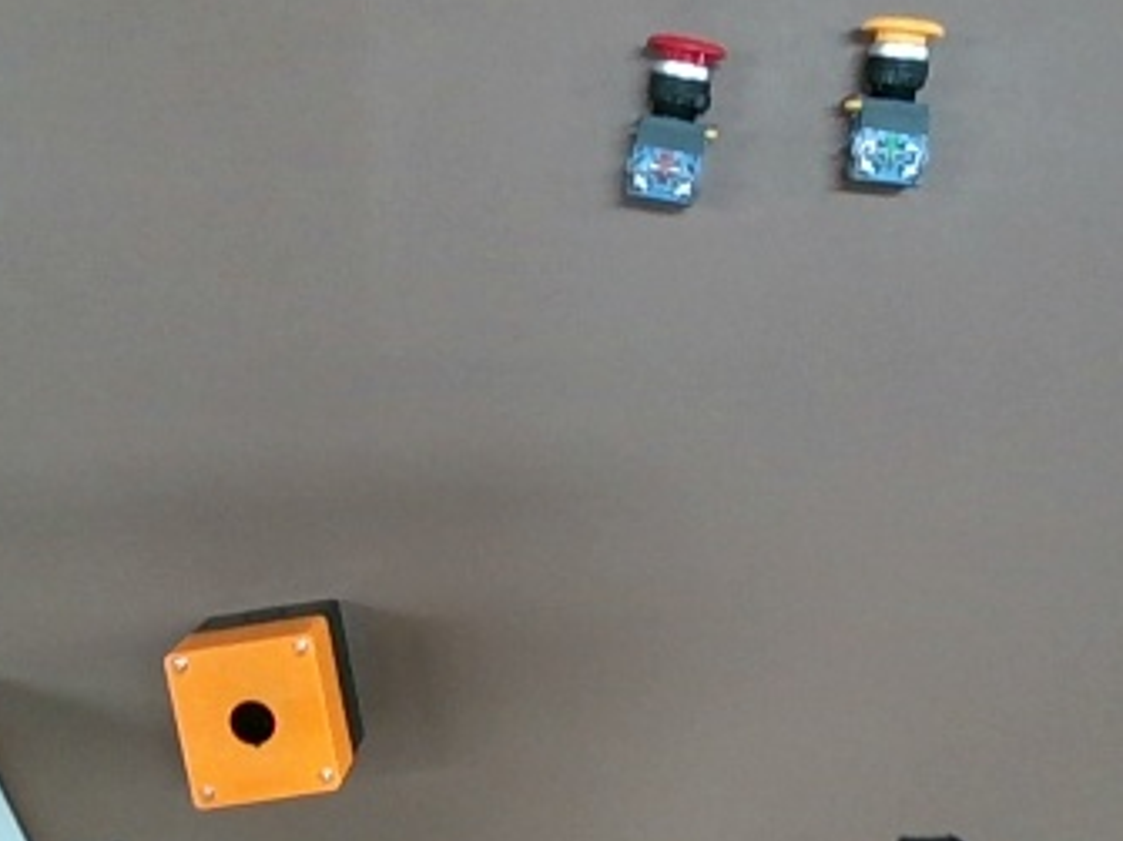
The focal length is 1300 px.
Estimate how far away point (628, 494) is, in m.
0.658
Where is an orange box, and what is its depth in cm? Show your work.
Location: (263, 681)
Edges: (177, 721), (352, 692)
Apparent size = sqrt((352 - 177)**2 + (721 - 692)**2) = 177 px
Physical size ~ 8.2 cm
Distance = focal length * physical size / apparent size = 1300 * 8.2 / 177 = 60.2 cm
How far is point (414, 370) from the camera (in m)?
0.652
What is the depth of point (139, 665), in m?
0.670
